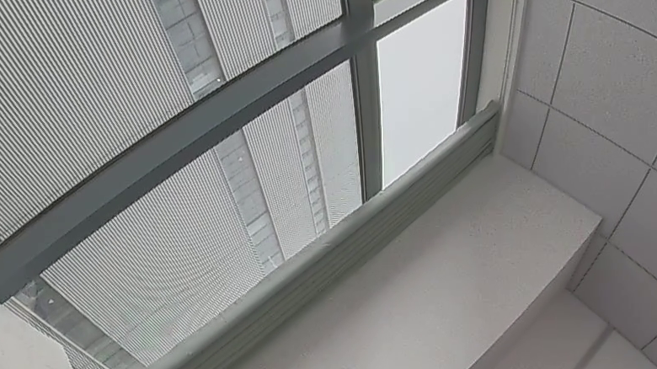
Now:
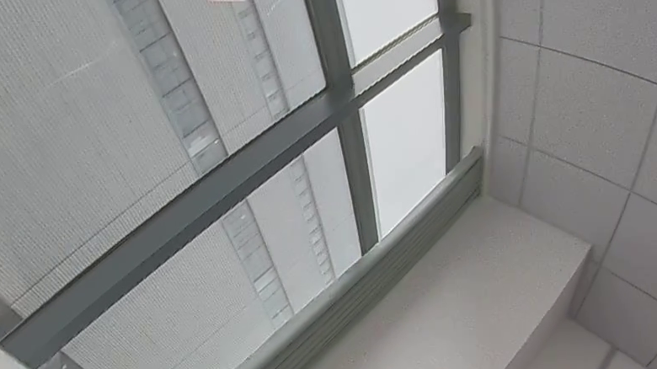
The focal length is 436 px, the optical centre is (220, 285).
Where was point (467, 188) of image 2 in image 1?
[480, 143]
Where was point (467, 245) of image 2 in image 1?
[473, 203]
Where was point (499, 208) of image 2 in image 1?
[511, 168]
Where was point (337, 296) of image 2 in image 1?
[332, 244]
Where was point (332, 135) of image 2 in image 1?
[343, 67]
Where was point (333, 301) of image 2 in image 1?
[329, 248]
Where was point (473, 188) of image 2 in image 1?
[486, 144]
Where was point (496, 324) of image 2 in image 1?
[496, 289]
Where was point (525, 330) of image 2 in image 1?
[525, 298]
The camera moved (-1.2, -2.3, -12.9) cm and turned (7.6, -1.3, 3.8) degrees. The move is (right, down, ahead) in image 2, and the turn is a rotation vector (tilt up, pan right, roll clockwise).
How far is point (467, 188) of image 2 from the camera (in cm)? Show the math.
Match in image 1: (480, 143)
Lens distortion: too large to triangulate
Depth ≈ 245.2 cm
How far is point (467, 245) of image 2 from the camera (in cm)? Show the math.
Match in image 1: (473, 203)
Lens distortion: too large to triangulate
Depth ≈ 240.1 cm
